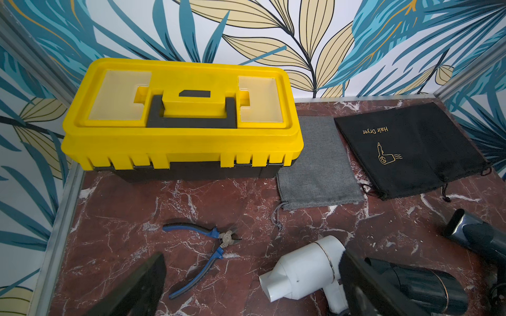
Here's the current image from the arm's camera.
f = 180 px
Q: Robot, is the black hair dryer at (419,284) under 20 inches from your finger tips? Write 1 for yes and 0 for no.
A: 1
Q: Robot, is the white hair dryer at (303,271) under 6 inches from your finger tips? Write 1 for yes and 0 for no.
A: 0
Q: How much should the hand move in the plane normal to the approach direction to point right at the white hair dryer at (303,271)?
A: 3.1 inches right, 7.0 inches down
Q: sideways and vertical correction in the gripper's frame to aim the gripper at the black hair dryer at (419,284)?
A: 11.8 inches right, 9.7 inches down
